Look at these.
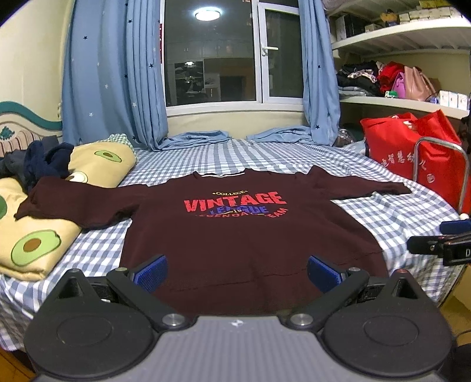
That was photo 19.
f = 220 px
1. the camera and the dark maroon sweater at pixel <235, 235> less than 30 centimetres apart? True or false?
False.
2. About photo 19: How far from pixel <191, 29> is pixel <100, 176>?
That's roughly 157.5 centimetres.
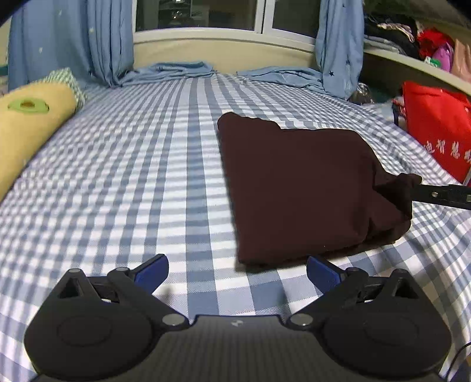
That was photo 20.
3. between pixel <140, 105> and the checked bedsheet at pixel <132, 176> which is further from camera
Pixel <140, 105> lies farther out.
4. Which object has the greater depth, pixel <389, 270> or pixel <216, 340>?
That would be pixel <389, 270>.
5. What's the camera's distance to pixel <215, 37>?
100.9 centimetres or so.
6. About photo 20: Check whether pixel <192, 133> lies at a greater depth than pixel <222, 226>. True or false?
True.
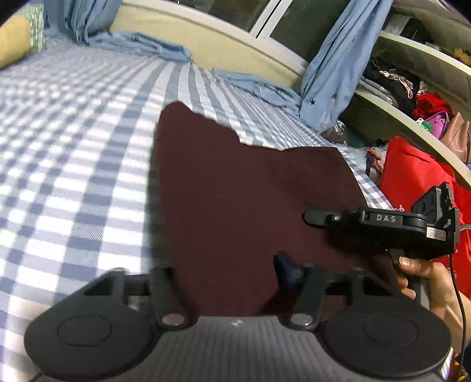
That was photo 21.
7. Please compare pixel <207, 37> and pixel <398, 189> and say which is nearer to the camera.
It looks like pixel <398, 189> is nearer.
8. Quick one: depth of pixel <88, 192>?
Approximately 16.1 centimetres.
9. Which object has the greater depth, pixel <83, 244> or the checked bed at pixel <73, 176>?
The checked bed at pixel <73, 176> is more distant.
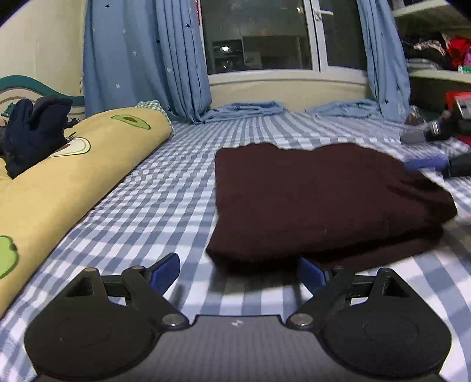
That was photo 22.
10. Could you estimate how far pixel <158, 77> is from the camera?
113.7 centimetres.
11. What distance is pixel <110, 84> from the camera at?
116.1 centimetres or so.
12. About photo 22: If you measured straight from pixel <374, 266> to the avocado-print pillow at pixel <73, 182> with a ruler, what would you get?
43.4 centimetres
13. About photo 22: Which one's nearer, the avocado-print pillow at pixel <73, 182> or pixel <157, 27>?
the avocado-print pillow at pixel <73, 182>
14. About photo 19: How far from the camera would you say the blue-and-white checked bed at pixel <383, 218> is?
49.4 centimetres or so.
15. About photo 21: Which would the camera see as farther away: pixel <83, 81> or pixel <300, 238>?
Probably pixel <83, 81>.
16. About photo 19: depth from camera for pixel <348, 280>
I'd say 8.1 centimetres.
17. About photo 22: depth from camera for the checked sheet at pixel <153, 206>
Looks like 32.2 centimetres.
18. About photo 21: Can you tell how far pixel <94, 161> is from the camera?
18.8 centimetres, roughly.
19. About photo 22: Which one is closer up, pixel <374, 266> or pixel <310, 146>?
Pretty sure it's pixel <374, 266>.
